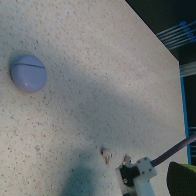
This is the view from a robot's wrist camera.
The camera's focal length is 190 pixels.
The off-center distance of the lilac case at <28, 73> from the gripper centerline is 0.062 m left.
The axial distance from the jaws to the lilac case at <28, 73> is 0.159 m.
